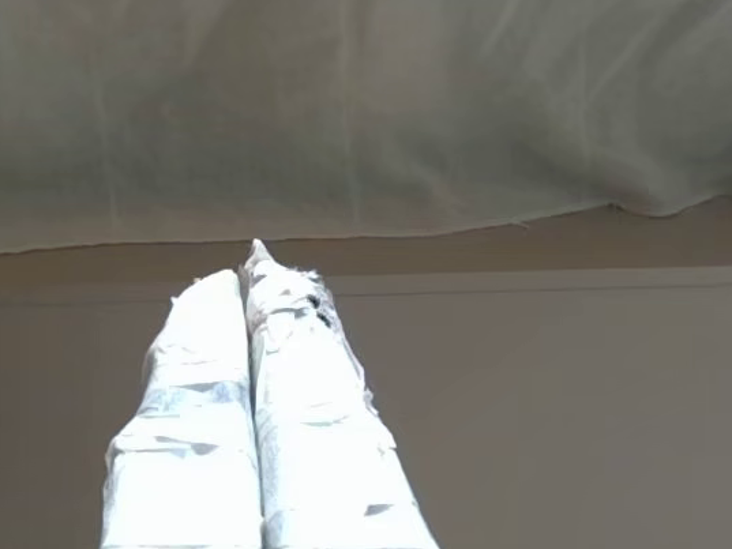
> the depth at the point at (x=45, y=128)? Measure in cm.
50.0
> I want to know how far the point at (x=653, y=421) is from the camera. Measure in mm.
634
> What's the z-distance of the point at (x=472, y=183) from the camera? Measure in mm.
559
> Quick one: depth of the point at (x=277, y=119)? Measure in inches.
20.7
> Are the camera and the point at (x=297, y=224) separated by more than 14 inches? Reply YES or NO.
YES
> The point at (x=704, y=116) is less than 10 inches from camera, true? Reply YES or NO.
NO
